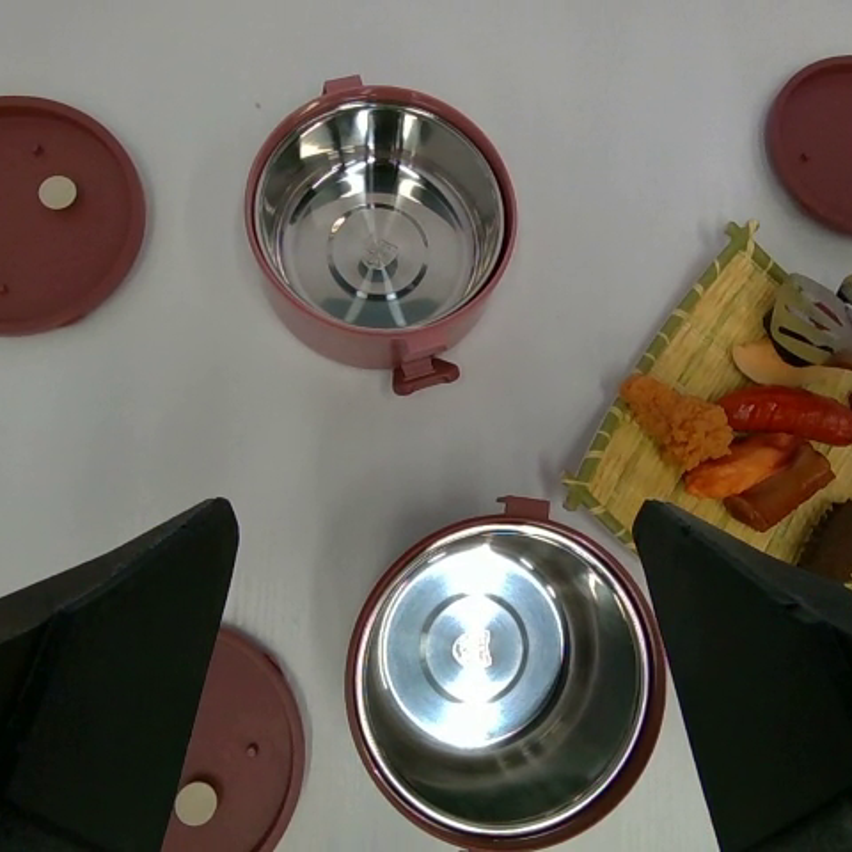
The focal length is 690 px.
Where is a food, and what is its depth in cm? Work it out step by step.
Position in the image: (689, 426)
Endpoints: (645, 376), (715, 456)
Size in pixels = sqrt((715 - 645)^2 + (456 - 376)^2) = 106 px
Physical size: about 6.1 cm
Depth = focal length * physical size / size in pixels = 690 * 6.1 / 106 = 39.7 cm
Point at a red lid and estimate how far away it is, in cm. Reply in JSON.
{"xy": [11, 203], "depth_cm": 40.1}
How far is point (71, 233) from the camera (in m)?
0.402
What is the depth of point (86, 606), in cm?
8.9
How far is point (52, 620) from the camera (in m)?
0.084
